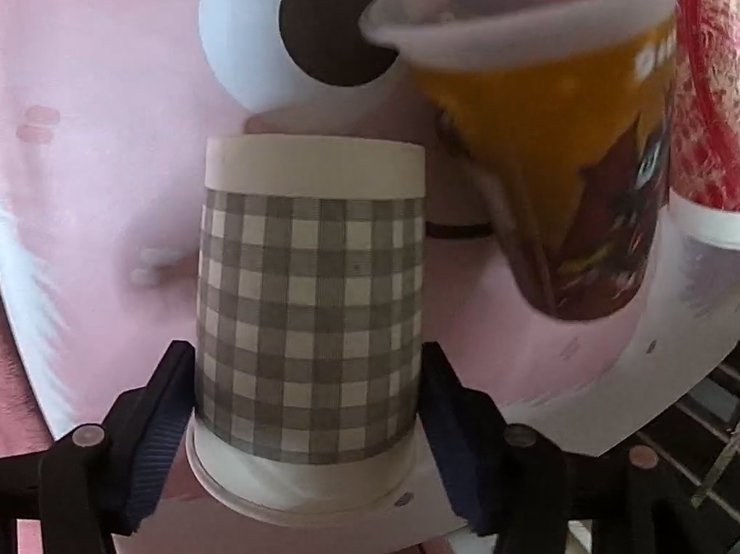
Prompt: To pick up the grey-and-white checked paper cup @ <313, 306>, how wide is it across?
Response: 5.4 cm

